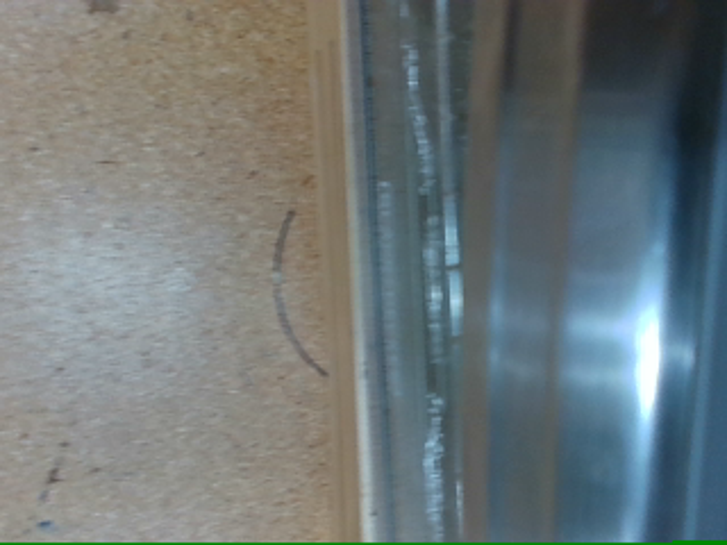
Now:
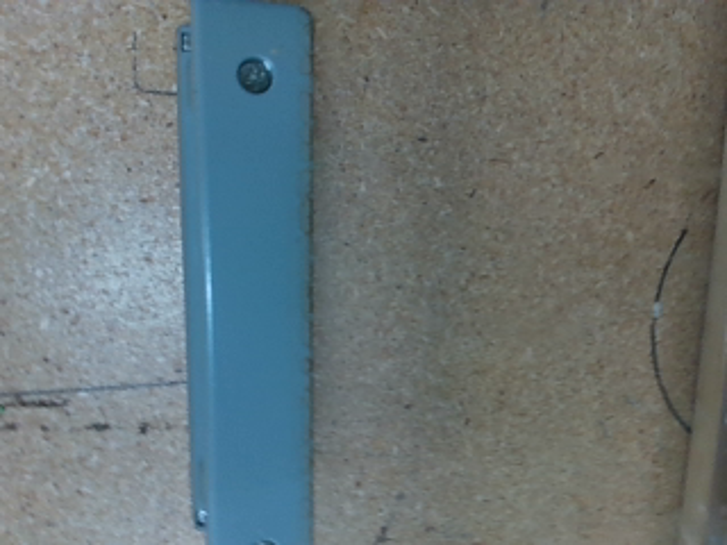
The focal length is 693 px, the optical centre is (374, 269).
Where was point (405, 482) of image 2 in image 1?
[68, 432]
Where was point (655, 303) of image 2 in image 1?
[275, 271]
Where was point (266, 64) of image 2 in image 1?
out of view
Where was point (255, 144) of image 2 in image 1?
out of view
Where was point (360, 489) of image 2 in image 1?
[27, 439]
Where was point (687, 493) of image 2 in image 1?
[331, 428]
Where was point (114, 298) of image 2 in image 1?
out of view
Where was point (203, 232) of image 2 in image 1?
out of view
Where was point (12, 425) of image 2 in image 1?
out of view
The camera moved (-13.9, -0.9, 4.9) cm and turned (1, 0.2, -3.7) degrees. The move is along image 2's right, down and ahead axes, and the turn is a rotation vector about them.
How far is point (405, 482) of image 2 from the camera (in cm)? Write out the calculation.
Match in image 1: (68, 432)
Lens distortion: small
With the camera's turn undone = (68, 432) rotated by (-1, -0.2, 3.7) degrees = (54, 425)
Disparity in x = 54 - 405 = -351 px
Pixels from centre = 54 - 374 = -320 px
Depth = (focal length × move right - pixels from centre × move ahead) / disparity = (693 × (-13.9) - (-320) × 4.9) / (-351) = (-9632.7 - (-1568)) / (-351) = -8064.7 / (-351) = 23.0 cm
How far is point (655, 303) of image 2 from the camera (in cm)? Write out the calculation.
Match in image 1: (275, 271)
Lens distortion: small
With the camera's turn undone = (275, 271) rotated by (-1, -0.2, 3.7) degrees = (272, 277)
Disparity in x = 272 - 655 = -383 px
Pixels from centre = 272 - 374 = -102 px
Depth = (focal length × move right - pixels from centre × move ahead) / disparity = (693 × (-13.9) - (-102) × 4.9) / (-383) = (-9632.7 - (-499.8)) / (-383) = -9132.9 / (-383) = 23.8 cm
